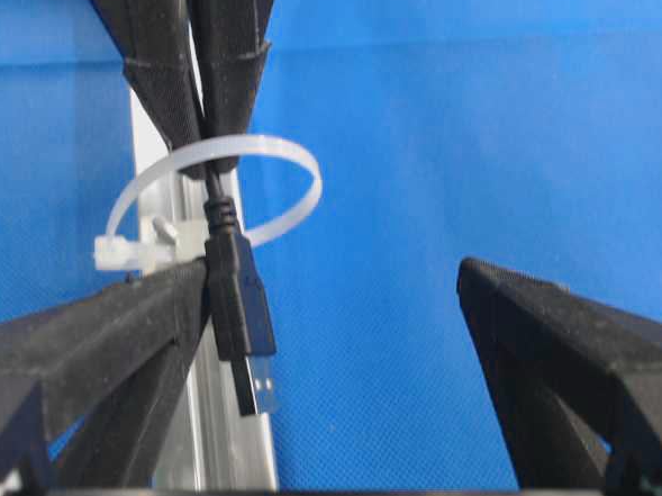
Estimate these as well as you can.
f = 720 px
1. Judging by depth only, is the spot at (x=613, y=322) nearer to the viewer than the spot at (x=555, y=280)?
yes
2. The spot at (x=9, y=287) — depth? No need to be exact.
21 centimetres
3. Give me the range from the camera to the spot at (x=586, y=189). No need to be exact.
25 centimetres
4. What's the camera's distance to the spot at (x=329, y=73)? No need to be exact.
26 centimetres
5. If I'm looking through this camera, how far away is the spot at (x=658, y=91)? No need to be exact.
28 centimetres
6. Depth reading at the spot at (x=564, y=453)? No need to be exact.
11 centimetres
7. What is the true 3D distance from the spot at (x=613, y=322) to the spot at (x=658, y=91)? No need to be exact.
21 centimetres
8. How far is the spot at (x=9, y=287) to the spot at (x=329, y=73)? No need to be exact.
13 centimetres
